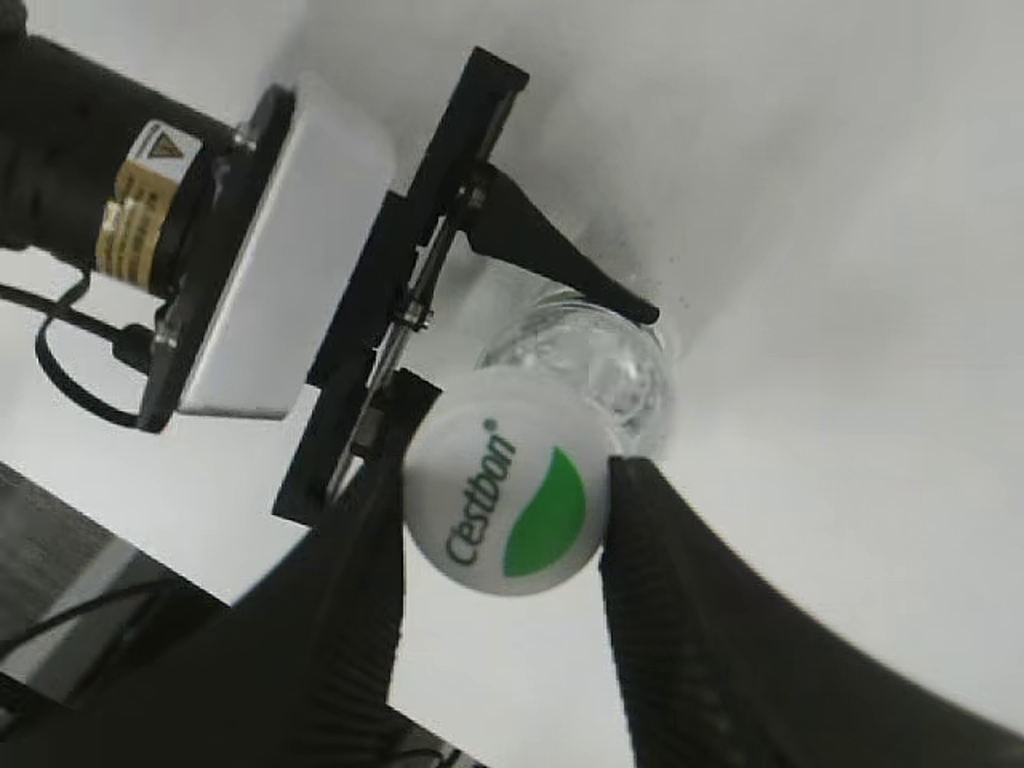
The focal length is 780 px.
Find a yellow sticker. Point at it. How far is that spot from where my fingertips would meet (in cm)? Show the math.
Where the fingertips would meet: pixel (508, 519), depth ~ 12.1 cm
Yellow sticker: pixel (162, 156), depth ~ 21.7 cm
Ahead = object depth - fingertip depth = 21.7 - 12.1 = 9.6 cm
Right of the fingertips ~ -9.6 cm
Down from the fingertips ~ -8.0 cm
Straight-line distance = sqrt(ahead**2 + right**2 + down**2) = sqrt(9.6**2 + (-9.6)**2 + (-8.0)**2) = 15.8 cm
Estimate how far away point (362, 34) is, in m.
0.311
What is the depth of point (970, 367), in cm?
29.8
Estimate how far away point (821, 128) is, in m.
0.292
